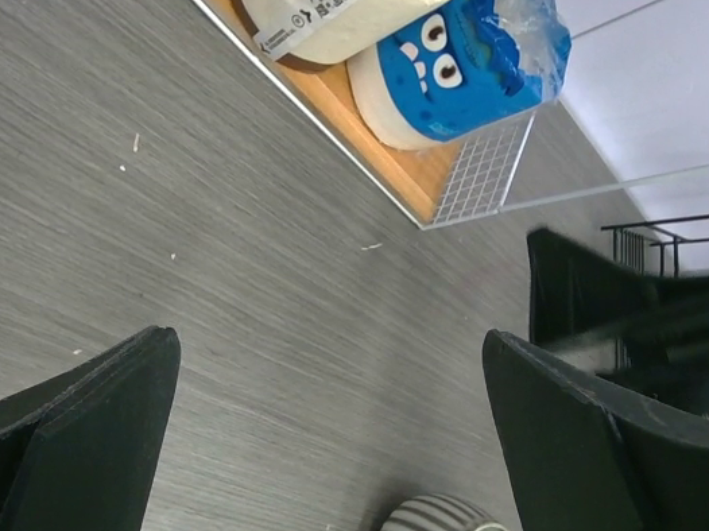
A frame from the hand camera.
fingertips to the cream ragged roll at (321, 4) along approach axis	21.4 cm
